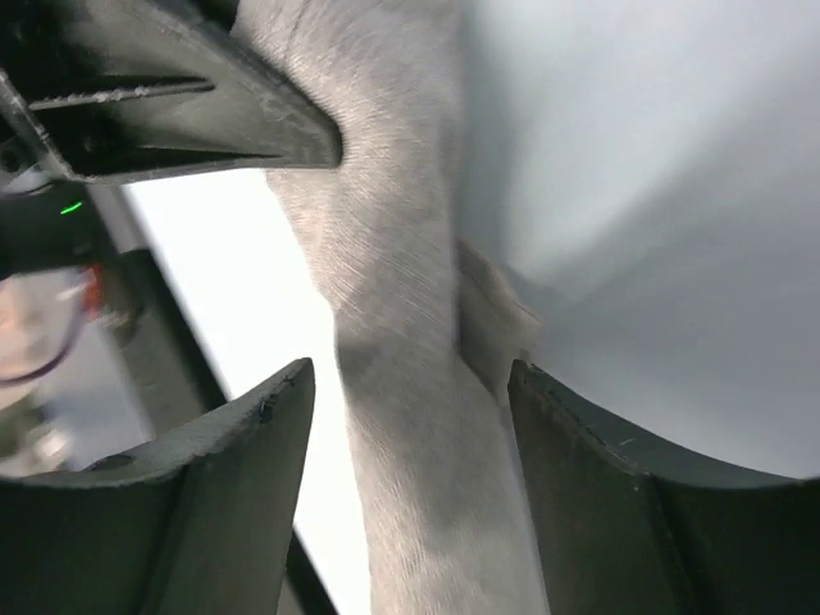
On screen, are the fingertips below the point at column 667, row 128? Yes.
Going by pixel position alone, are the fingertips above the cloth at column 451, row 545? Yes.
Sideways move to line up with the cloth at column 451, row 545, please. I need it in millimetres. About 15 millimetres to the right.
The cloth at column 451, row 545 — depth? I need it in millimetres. Somewhere near 158 millimetres.
